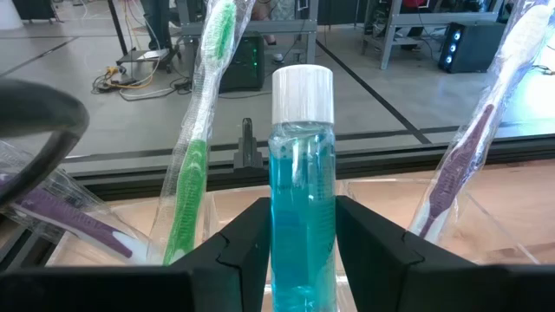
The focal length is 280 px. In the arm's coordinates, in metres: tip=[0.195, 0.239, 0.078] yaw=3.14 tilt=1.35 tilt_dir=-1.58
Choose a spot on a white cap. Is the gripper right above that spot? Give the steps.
White cap: pixel (303, 95)
Spot straight below the gripper: (305, 207)
Error right in the picture ≈ -0.003 m
Error up in the picture ≈ 0.008 m
Picture right, in the arm's axes = (cos(yaw), sin(yaw)) = (cos(3.14), sin(3.14)) = (-1.000, 0.002)
Picture up, in the arm's axes = (-sin(yaw), cos(yaw)) = (-0.002, -1.000)
Move = error right × picture right + error up × picture up = -0.003 × (-1.000, 0.002) + 0.008 × (-0.002, -1.000) = (0.003, -0.008) m
Target = tip + move = (0.195, 0.239) + (0.003, -0.008) = (0.198, 0.231) m
Length of the move = √(0.003² + (-0.008)²) = 0.009 m
Lined up (within 0.02 m)? 0.009 < 0.02, so yes
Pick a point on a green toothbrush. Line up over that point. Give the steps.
Green toothbrush: pixel (198, 147)
Spot straight below the gripper: (305, 207)
Error right in the picture ≈ -0.046 m
Error up in the picture ≈ 0.026 m
Picture right, in the arm's axes = (cos(yaw), sin(yaw)) = (cos(3.14), sin(3.14)) = (-1.000, 0.002)
Picture up, in the arm's axes = (-sin(yaw), cos(yaw)) = (-0.002, -1.000)
Move = error right × picture right + error up × picture up = -0.046 × (-1.000, 0.002) + 0.026 × (-0.002, -1.000) = (0.046, -0.026) m
Target = tip + move = (0.195, 0.239) + (0.046, -0.026) = (0.241, 0.213) m
Length of the move = √(0.046² + (-0.026)²) = 0.053 m
Lined up already (within 0.02 m)? 0.053 ≥ 0.02, so no
